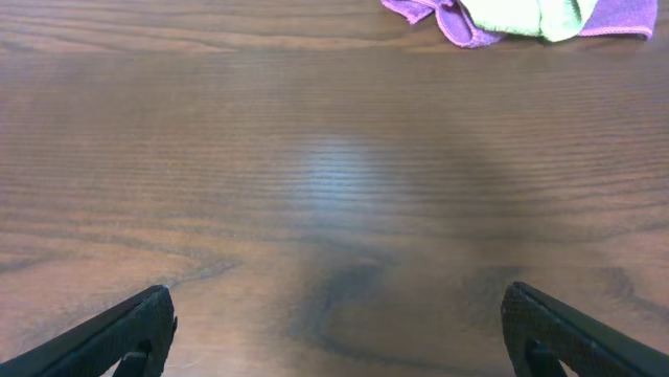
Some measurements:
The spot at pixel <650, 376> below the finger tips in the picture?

yes

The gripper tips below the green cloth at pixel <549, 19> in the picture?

yes

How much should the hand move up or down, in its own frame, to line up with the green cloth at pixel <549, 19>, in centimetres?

up by 8.1

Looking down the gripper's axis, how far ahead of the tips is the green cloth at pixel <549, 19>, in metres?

0.228

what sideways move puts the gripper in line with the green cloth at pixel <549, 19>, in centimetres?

right by 17.2

